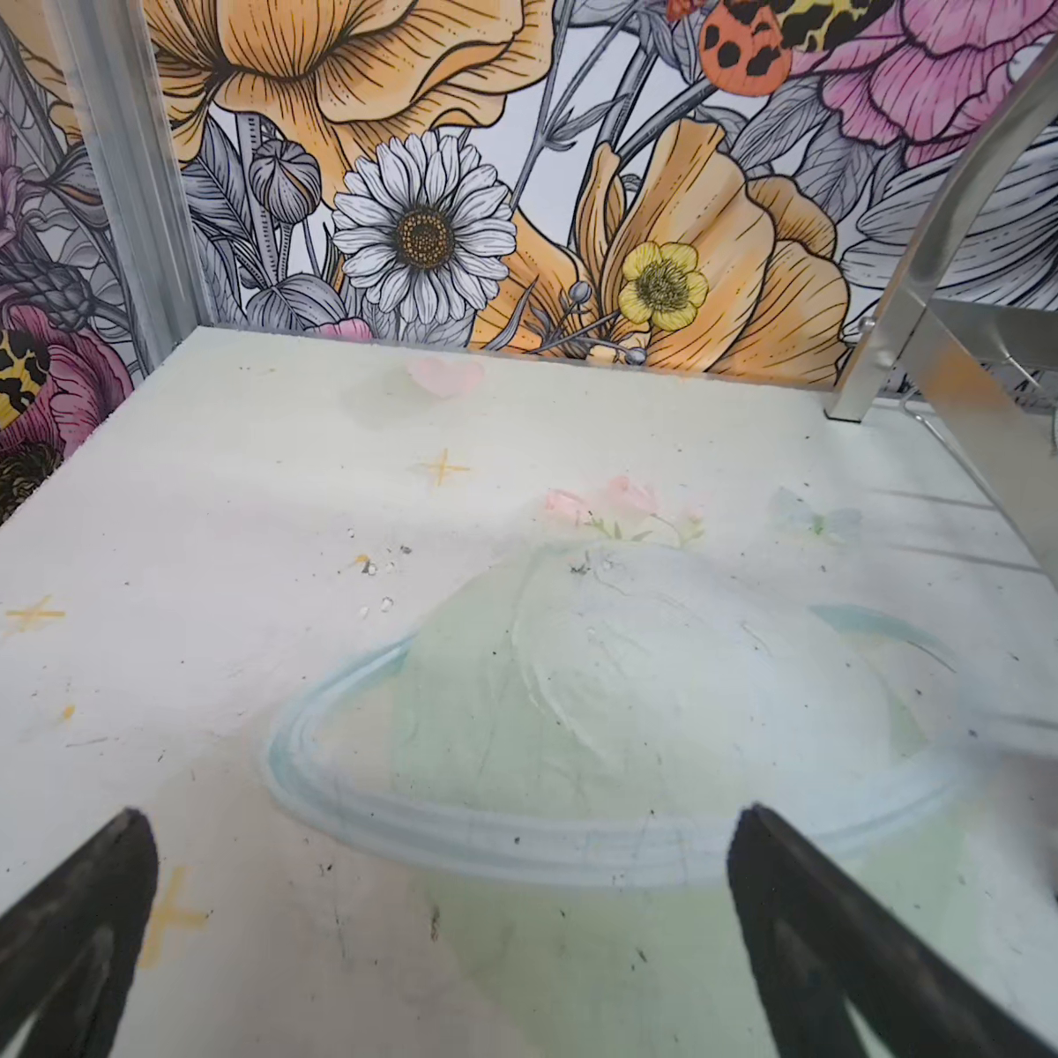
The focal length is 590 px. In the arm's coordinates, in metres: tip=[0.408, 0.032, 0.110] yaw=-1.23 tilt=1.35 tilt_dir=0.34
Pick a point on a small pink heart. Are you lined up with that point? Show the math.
Small pink heart: at (442, 376)
Where the gripper would land if lowered straight down: (432, 1025)
Error right in the image: about 0.003 m
Error up in the image: about 0.318 m
Image right, in the arm's axes = (cos(yaw), sin(yaw)) = (cos(-1.23), sin(-1.23)) = (0.334, -0.942)
Image up, in the arm's axes = (-sin(yaw), cos(yaw)) = (0.942, 0.334)
Move = error right * image right + error up * image up = 0.003 * (0.334, -0.942) + 0.318 * (0.942, 0.334) = (0.301, 0.103) m
New position = tip + move = (0.408, 0.032) + (0.301, 0.103) = (0.709, 0.135) m
Length of the move = sqrt(0.301^2 + 0.103^2) = 0.318 m
Lined up (within 0.02 m)? 0.318 >= 0.02, so no
